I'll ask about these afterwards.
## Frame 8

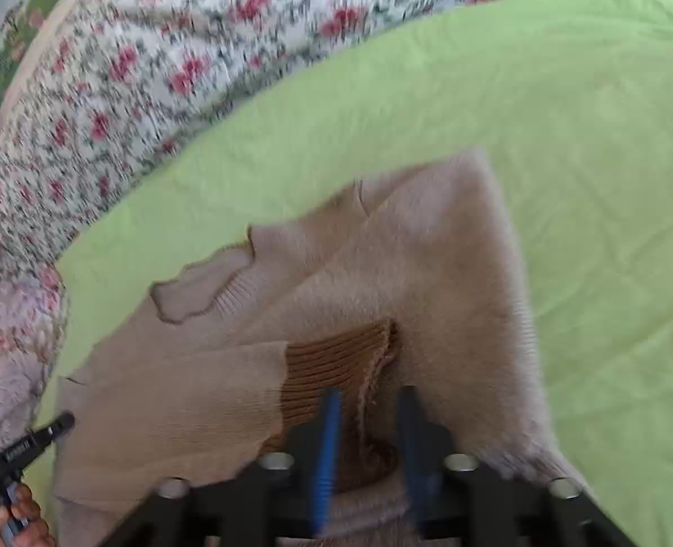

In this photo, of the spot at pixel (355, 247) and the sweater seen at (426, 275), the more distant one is the spot at pixel (355, 247).
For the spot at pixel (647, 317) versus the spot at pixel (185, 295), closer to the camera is the spot at pixel (647, 317).
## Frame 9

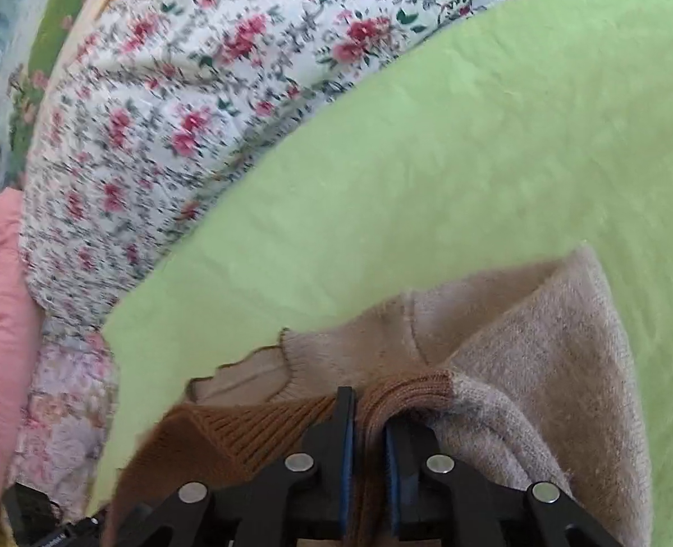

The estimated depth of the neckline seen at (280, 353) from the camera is 24.5cm.
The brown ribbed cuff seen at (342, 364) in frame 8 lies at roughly 14.1cm from the camera.
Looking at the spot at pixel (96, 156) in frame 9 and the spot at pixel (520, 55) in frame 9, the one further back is the spot at pixel (96, 156) in frame 9.
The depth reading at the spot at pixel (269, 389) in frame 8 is 16.7cm.
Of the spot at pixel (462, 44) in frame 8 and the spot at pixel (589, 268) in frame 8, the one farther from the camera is the spot at pixel (462, 44) in frame 8.
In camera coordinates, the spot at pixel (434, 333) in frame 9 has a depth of 13.3cm.
